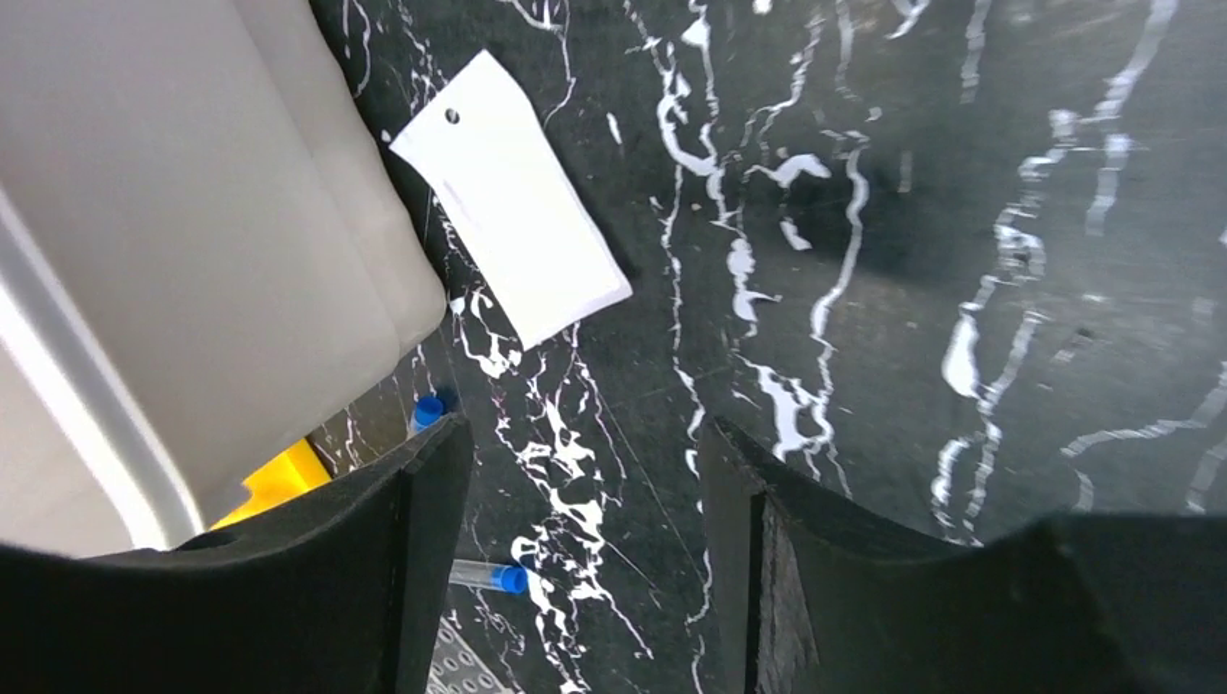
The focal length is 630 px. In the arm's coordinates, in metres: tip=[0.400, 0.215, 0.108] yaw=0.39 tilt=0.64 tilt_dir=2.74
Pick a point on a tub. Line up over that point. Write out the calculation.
Tub: pixel (174, 260)
Where the gripper would land: (707, 307)
Error right in the picture ≈ -0.111 m
Error up in the picture ≈ 0.033 m
Picture right, in the arm's axes = (cos(yaw), sin(yaw)) = (cos(0.39), sin(0.39)) = (0.925, 0.380)
Picture up, in the arm's axes = (-sin(yaw), cos(yaw)) = (-0.380, 0.925)
Move = error right × picture right + error up × picture up = -0.111 × (0.925, 0.380) + 0.033 × (-0.380, 0.925) = (-0.115, -0.012) m
New position = tip + move = (0.400, 0.215) + (-0.115, -0.012) = (0.285, 0.203) m
Length of the move = √((-0.115)² + (-0.012)²) = 0.116 m
Already lined up (within 0.02 m)? 0.116 ≥ 0.02, so no
